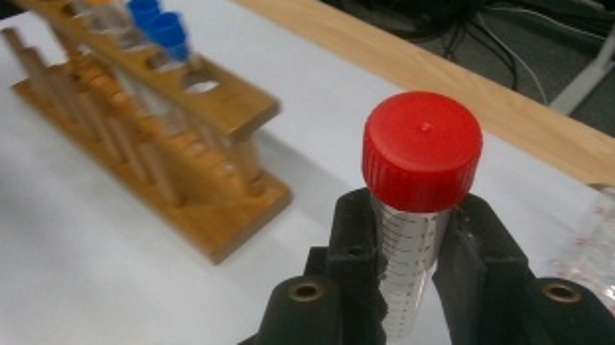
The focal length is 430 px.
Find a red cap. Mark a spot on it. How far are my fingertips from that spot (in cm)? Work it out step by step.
Where the fingertips would meet: pixel (399, 227), depth ≈ 11.2 cm
Red cap: pixel (422, 137), depth ≈ 6.2 cm
Ahead = object depth - fingertip depth = 6.2 - 11.2 = -5.0 cm
Right of the fingertips ≈ -0.1 cm
Down from the fingertips ≈ -1.6 cm
Total distance = sqrt(ahead^2 + right^2 + down^2) = sqrt((-5.0)^2 + (-0.1)^2 + (-1.6)^2) = 5.3 cm
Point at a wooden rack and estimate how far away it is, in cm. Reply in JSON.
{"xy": [188, 168], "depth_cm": 28.9}
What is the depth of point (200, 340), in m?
0.231
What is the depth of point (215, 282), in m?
0.254
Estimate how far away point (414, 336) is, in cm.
23.9
